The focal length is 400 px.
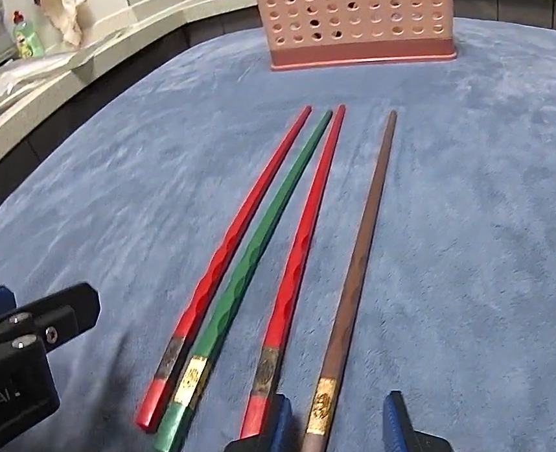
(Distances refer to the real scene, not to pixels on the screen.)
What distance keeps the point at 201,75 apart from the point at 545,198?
39.5 cm

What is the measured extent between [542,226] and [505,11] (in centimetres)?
74.0

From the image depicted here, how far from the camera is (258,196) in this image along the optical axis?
21.9 cm

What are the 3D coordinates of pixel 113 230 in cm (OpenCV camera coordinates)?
(-10.3, -0.1, 23.8)

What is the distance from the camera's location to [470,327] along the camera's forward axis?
13.1cm

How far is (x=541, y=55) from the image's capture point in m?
0.336

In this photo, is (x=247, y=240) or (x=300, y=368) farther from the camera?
(x=247, y=240)

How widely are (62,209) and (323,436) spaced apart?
269 mm

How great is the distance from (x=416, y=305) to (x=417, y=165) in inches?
3.83

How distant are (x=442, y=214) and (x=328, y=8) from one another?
0.259 meters

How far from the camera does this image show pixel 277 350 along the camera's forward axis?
13.9 centimetres

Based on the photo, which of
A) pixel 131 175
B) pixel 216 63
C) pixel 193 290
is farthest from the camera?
pixel 216 63

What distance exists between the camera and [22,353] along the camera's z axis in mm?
79

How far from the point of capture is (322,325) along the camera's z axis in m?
0.149

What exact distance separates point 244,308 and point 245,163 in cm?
11.7

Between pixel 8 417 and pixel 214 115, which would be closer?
pixel 8 417

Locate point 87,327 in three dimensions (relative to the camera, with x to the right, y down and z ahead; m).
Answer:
(-0.076, 0.036, 0.143)

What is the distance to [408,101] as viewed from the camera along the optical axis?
277 millimetres

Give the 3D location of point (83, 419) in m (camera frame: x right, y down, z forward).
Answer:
(-0.086, 0.075, 0.142)

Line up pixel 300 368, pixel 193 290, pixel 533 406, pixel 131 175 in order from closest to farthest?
pixel 533 406
pixel 300 368
pixel 193 290
pixel 131 175

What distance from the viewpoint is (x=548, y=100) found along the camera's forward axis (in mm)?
252

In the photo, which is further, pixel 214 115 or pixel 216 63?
pixel 216 63

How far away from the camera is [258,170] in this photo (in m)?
0.244
